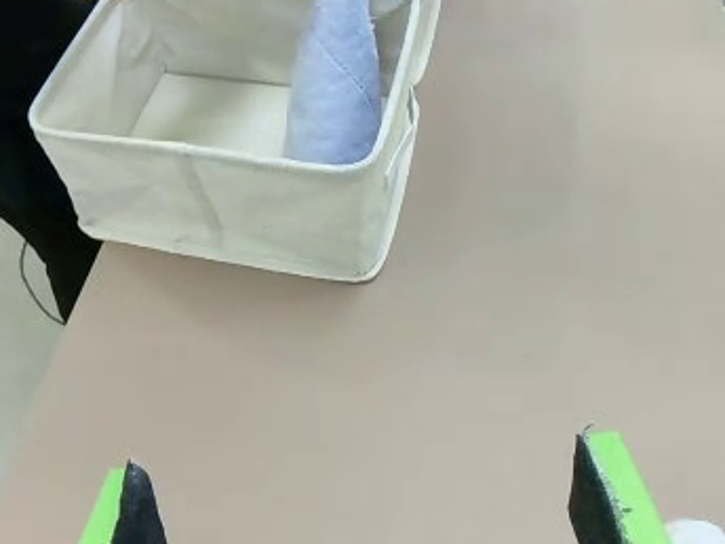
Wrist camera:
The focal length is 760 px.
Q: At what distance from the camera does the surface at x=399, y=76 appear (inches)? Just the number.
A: 22.1
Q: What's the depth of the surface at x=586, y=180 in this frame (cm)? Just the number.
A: 68.4
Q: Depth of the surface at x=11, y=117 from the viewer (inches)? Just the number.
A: 30.3
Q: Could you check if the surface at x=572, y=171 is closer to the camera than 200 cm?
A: Yes
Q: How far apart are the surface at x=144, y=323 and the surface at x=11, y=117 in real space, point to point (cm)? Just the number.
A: 34.0
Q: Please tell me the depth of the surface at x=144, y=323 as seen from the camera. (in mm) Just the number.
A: 609
